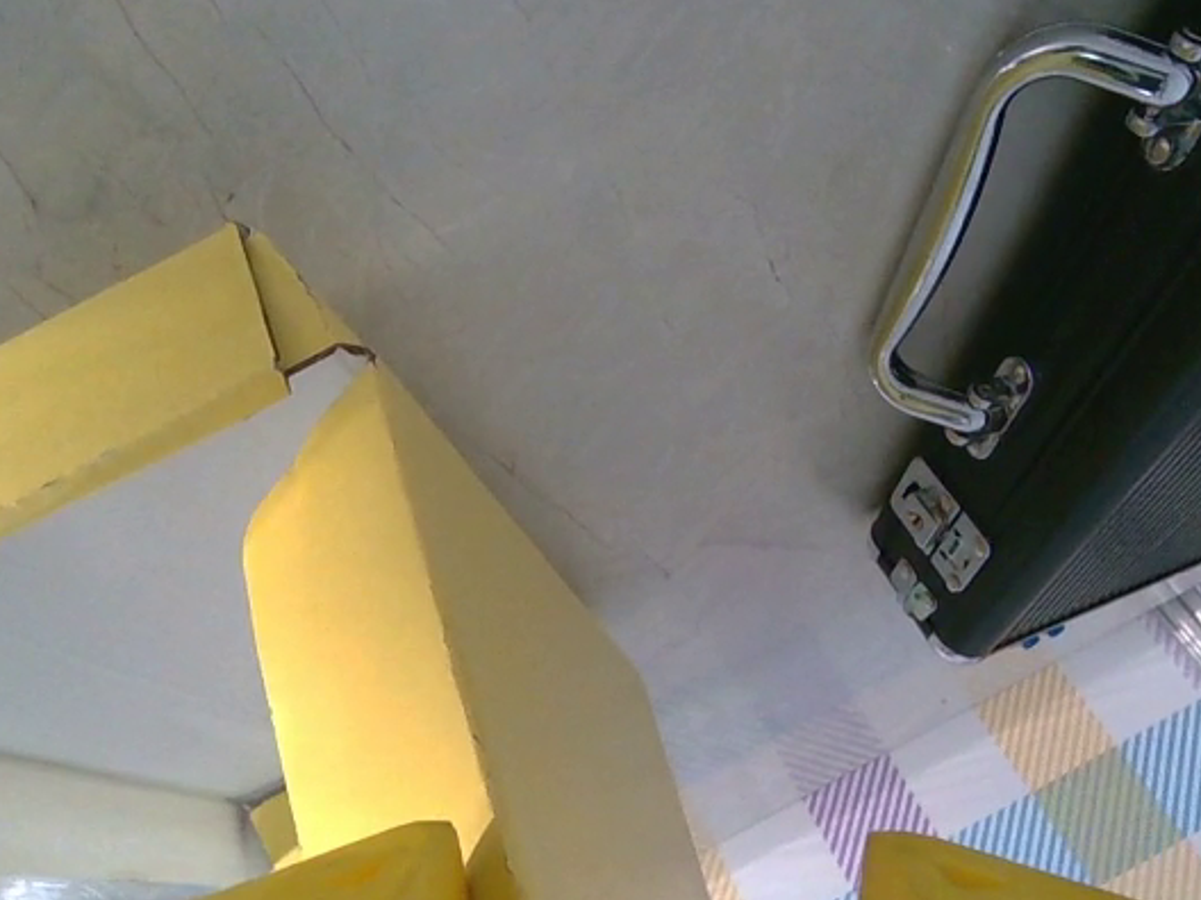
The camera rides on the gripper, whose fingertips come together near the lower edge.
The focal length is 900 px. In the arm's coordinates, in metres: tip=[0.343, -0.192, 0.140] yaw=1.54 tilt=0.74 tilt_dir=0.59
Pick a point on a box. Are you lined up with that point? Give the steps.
Box: pixel (469, 676)
Going straight down, the gripper lands at: (321, 207)
Gap right in the image ≈ -0.010 m (measured in the arm's xy plane; from this camera angle, the point appears right of the landing spot)
Gap up in the image ≈ -0.013 m
Image right, in the arm's axes = (cos(yaw), sin(yaw)) = (cos(1.54), sin(1.54)) = (0.031, 1.000)
Image up, in the arm's axes = (-sin(yaw), cos(yaw)) = (-1.000, 0.031)
Move = gap right × image right + gap up × image up = -0.010 × (0.031, 1.000) + (-0.013) × (-1.000, 0.031) = (0.013, -0.010) m
Target = tip + move = (0.343, -0.192) + (0.013, -0.010) = (0.356, -0.202) m
Length of the move = √(0.013² + (-0.010)²) = 0.016 m
Lined up (within 0.02 m)? 0.016 < 0.02, so yes
